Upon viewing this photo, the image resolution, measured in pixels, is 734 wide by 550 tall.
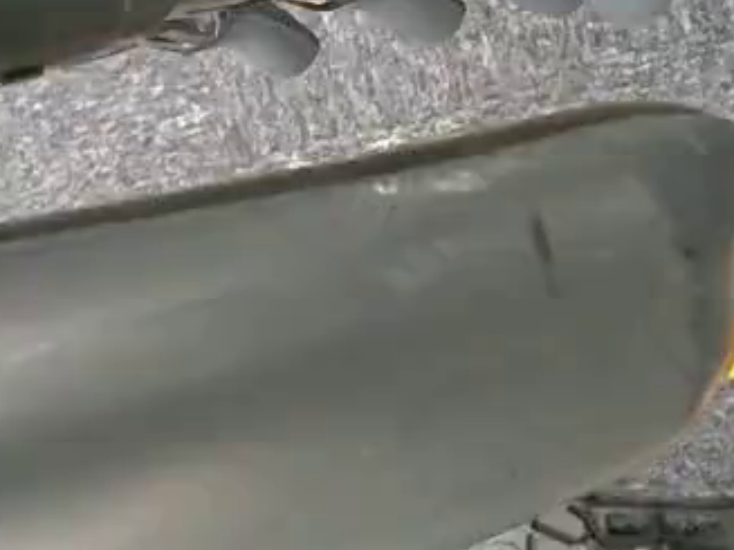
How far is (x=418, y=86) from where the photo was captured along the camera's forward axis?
71.8 cm

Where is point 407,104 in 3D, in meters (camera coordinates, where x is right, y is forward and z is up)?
(0.031, 0.726, 0.130)

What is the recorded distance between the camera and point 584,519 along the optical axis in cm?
68.7

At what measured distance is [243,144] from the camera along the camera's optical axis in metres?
0.815

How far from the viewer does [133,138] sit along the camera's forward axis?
873 mm

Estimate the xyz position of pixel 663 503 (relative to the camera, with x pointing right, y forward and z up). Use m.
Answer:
(0.207, 0.664, -0.159)

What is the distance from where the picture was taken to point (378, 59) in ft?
2.399

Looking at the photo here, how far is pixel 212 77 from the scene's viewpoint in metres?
0.819

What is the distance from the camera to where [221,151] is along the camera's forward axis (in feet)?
2.714

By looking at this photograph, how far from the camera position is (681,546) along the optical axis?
65.3 cm

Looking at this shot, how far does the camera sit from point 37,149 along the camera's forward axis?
936 millimetres

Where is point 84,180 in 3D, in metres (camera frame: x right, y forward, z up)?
(-0.261, 0.911, 0.088)
